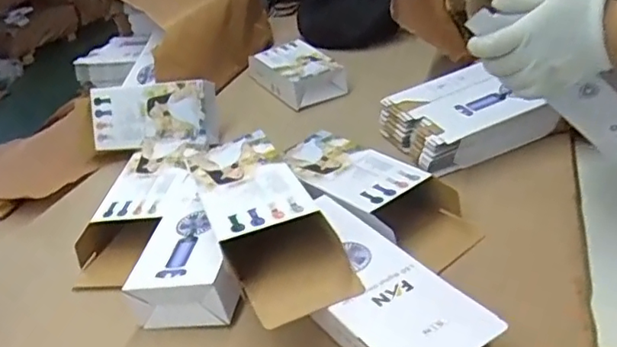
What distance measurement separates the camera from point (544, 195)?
78.2 cm

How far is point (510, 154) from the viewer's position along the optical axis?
2.460 ft

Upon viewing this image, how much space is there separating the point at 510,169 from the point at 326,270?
355mm

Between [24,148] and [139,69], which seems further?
[139,69]

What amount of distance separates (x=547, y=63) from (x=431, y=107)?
0.227 metres

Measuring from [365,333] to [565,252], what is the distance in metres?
0.447

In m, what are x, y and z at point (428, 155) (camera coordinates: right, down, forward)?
(0.146, -0.022, 0.722)

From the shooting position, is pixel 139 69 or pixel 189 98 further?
pixel 139 69

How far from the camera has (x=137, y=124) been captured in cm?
87.4

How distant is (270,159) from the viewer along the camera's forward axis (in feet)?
2.031

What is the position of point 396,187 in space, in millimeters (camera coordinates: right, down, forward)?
(93, 15, 630)

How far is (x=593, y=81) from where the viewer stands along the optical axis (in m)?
0.572

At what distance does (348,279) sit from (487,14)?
0.924 ft

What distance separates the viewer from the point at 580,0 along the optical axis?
0.517m

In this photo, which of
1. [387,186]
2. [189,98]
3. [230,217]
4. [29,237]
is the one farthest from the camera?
[189,98]

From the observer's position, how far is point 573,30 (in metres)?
0.517

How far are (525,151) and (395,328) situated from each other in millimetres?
388

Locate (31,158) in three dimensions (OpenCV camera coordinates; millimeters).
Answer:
(-441, -24, 912)

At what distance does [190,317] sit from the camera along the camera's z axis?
57.0 cm

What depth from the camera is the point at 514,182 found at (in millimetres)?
768

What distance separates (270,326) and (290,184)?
138 mm

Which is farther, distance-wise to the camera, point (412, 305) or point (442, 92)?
point (442, 92)

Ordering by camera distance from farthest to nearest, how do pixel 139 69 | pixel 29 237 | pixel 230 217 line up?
pixel 139 69, pixel 29 237, pixel 230 217
